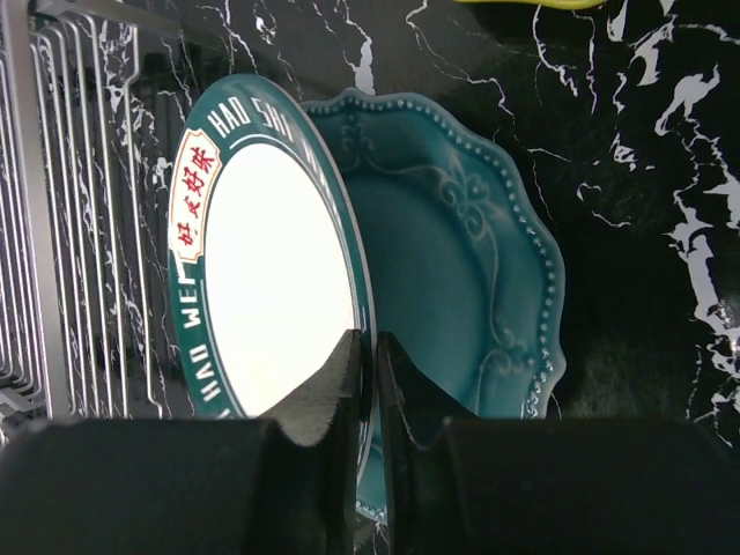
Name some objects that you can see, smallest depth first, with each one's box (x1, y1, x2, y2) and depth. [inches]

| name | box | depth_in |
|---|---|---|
| teal scalloped plate | [303, 89, 565, 521] | 7.7 |
| metal dish rack | [0, 0, 249, 443] | 14.8 |

